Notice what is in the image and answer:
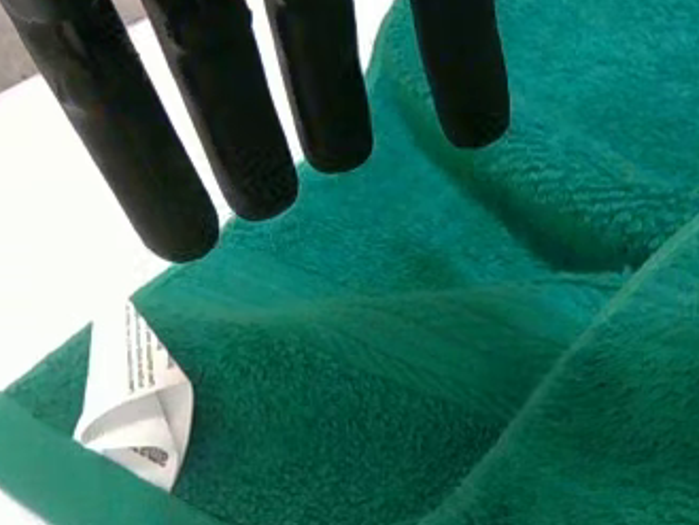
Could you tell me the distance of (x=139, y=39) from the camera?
1.890 ft

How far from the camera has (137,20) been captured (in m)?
0.60

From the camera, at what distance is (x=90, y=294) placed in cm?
35.8

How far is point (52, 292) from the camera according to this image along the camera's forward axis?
0.37 metres

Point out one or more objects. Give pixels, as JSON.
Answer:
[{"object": "small white label", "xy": [141, 411]}]

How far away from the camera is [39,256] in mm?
397

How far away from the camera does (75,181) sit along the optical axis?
0.45 metres

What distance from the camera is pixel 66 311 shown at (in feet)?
1.16
